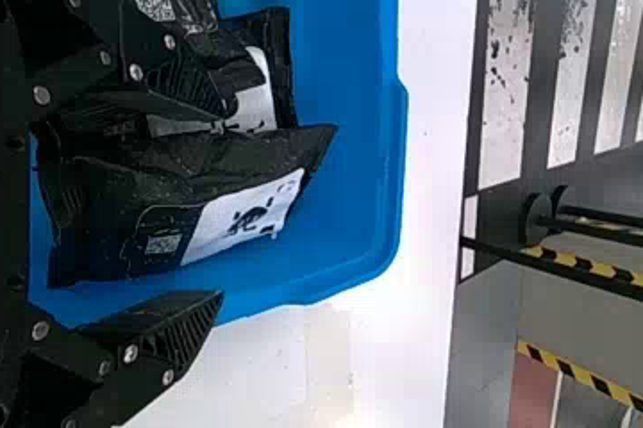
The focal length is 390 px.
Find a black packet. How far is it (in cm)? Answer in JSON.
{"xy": [136, 191], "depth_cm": 14.7}
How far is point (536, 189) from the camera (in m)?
2.25
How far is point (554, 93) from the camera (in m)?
2.15
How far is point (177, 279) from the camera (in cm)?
19.9
